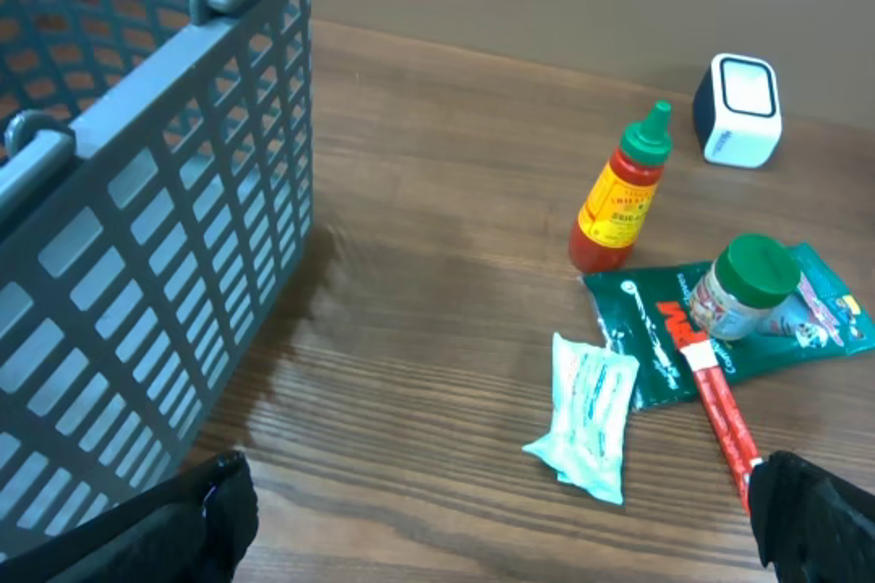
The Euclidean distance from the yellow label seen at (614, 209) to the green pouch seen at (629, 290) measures 8.6 cm.
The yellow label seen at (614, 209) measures 5.2 cm across.
